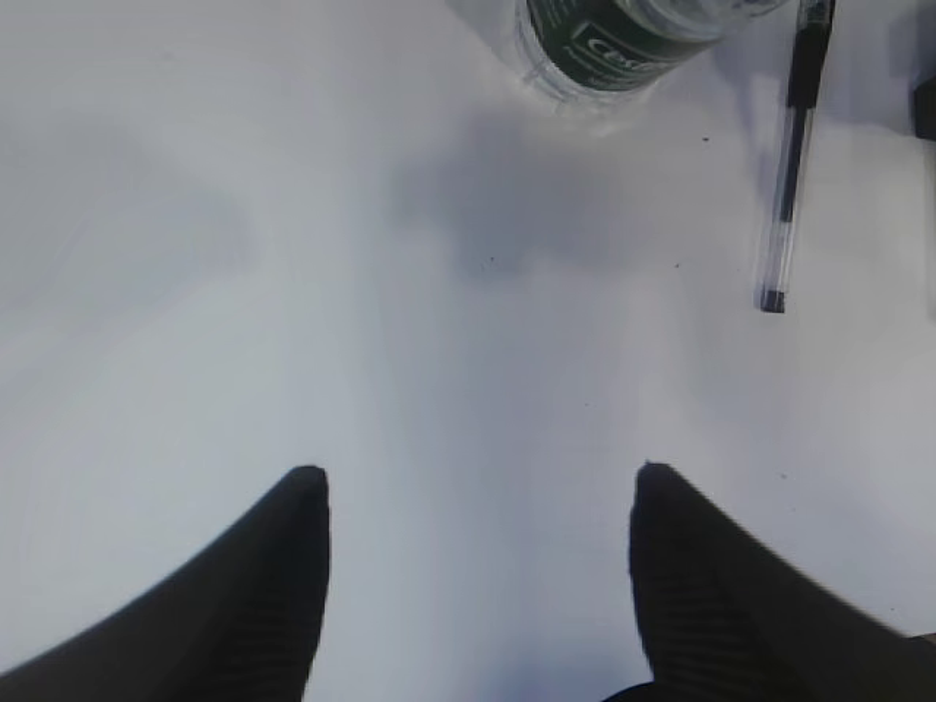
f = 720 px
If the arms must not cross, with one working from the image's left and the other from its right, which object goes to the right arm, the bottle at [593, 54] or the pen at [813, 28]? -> the pen
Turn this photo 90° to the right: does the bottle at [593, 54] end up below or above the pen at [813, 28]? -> above
